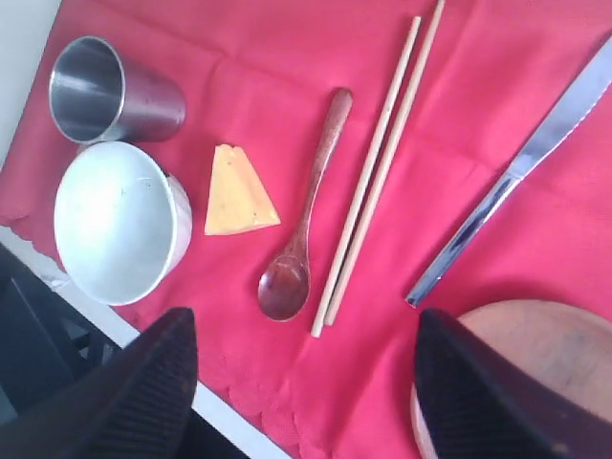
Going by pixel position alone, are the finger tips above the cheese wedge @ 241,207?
no
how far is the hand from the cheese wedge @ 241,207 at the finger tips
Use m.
0.235 m
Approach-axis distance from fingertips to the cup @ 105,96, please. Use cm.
30.9 cm
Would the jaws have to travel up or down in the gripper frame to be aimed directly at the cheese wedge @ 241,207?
down
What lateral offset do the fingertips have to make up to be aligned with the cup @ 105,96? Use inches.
6.5 in to the left
